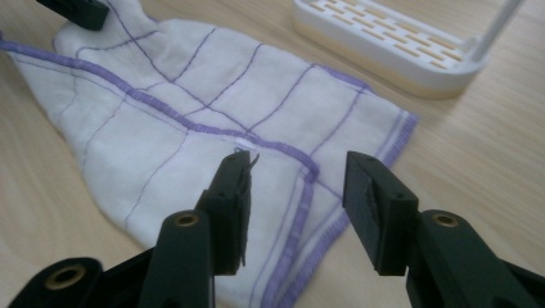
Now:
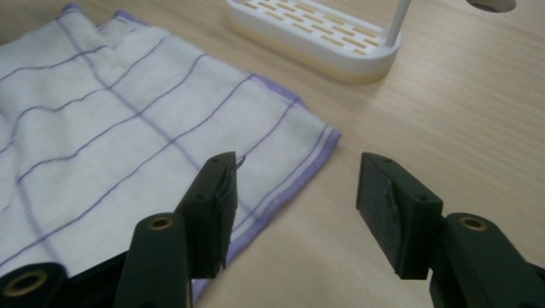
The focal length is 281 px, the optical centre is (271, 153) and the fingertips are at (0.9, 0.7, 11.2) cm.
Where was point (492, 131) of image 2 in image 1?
out of view
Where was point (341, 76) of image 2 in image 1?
[414, 89]
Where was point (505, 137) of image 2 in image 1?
out of view
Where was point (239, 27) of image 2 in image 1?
[304, 29]
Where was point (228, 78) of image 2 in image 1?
[292, 66]
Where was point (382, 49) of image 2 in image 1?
[467, 64]
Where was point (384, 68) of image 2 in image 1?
[465, 84]
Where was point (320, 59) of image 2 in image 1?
[394, 69]
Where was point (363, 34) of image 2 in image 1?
[440, 45]
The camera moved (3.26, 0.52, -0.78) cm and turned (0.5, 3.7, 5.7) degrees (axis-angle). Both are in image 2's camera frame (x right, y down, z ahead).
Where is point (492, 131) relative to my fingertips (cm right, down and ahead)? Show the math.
Same point in image 1: out of view, so can't triangulate
Estimated depth ~ 19.8 cm
Right of the camera ~ 15.8 cm
Down from the camera ~ -1.6 cm
Offset = (right, down, depth) - fingertips = (15.8, -1.6, 19.8) - (0.9, 0.7, 11.2) = (14.9, -2.3, 8.6) cm
Between the fingers? no
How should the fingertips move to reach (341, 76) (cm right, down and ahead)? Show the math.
Same point in image 1: (414, 89)
Lens distortion: small
Without the rotation = (414, 89) rotated by (-0.5, -3.7, -5.7) degrees = (385, 81)
Disparity in x = 385 - 341 = 44 px
Pixels from centre = 385 - 271 = 114 px
Depth = (focal length * move right - pixels from centre * move ahead) / disparity = (281 * 3.26 - 114 * (-0.78)) / 44 = (916.06 - (-88.92)) / 44 = 1004.98 / 44 = 22.8 cm
Right of the camera = (x - centre x) * depth / focal length = (341 - 271) * 22.8 / 281 = 5.7 cm
Down from the camera = (y - centre y) * depth / focal length = (76 - 153) * 22.8 / 281 = -6.2 cm
Offset = (right, down, depth) - fingertips = (5.7, -6.2, 22.8) - (0.9, 0.7, 11.2) = (4.8, -6.9, 11.6) cm
Between the fingers? no
